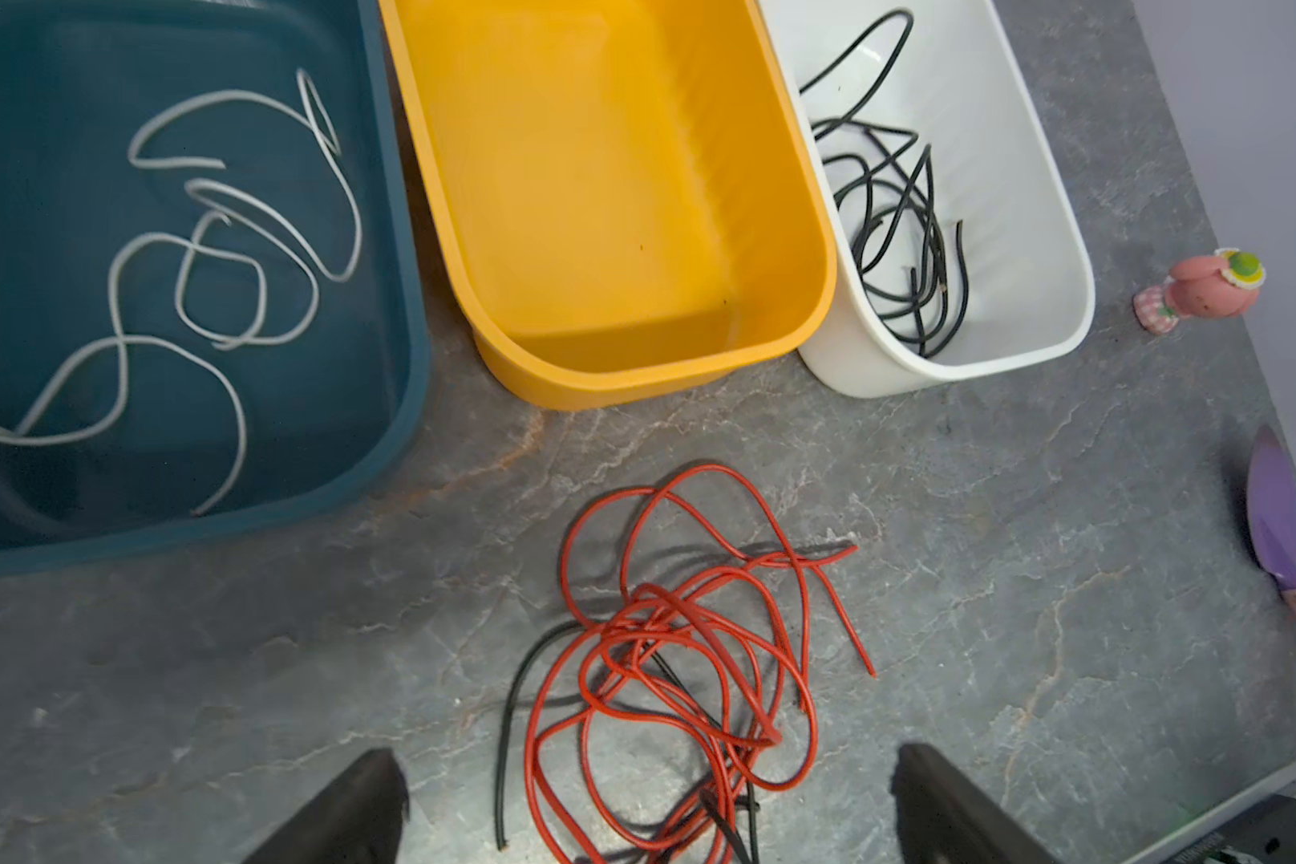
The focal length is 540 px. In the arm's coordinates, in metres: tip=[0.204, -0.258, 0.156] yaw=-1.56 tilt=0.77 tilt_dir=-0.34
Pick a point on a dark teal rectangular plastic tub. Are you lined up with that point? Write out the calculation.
Dark teal rectangular plastic tub: pixel (9, 95)
Where the gripper would land if lowered vertically: (531, 698)
Gap right in the image ≈ -0.205 m
Gap up in the image ≈ 0.210 m
Image right, in the arm's axes = (cos(yaw), sin(yaw)) = (cos(-1.56), sin(-1.56)) = (0.011, -1.000)
Image up, in the arm's axes = (-sin(yaw), cos(yaw)) = (1.000, 0.011)
Move = gap right × image right + gap up × image up = -0.205 × (0.011, -1.000) + 0.210 × (1.000, 0.011) = (0.208, 0.207) m
Target = tip + move = (0.204, -0.258) + (0.208, 0.207) = (0.412, -0.051) m
Length of the move = √(0.208² + 0.207²) = 0.293 m
Lined up (within 0.02 m)? 0.293 ≥ 0.02, so no
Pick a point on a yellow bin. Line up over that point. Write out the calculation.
Yellow bin: pixel (629, 202)
Where the gripper would land if lowered vertically: (531, 698)
Gap right in the image ≈ 0.044 m
Gap up in the image ≈ 0.225 m
Image right, in the arm's axes = (cos(yaw), sin(yaw)) = (cos(-1.56), sin(-1.56)) = (0.011, -1.000)
Image up, in the arm's axes = (-sin(yaw), cos(yaw)) = (1.000, 0.011)
Move = gap right × image right + gap up × image up = 0.044 × (0.011, -1.000) + 0.225 × (1.000, 0.011) = (0.225, -0.042) m
Target = tip + move = (0.204, -0.258) + (0.225, -0.042) = (0.429, -0.300) m
Length of the move = √(0.225² + (-0.042)²) = 0.229 m
Lined up before moving (within 0.02 m)? 0.229 ≥ 0.02, so no
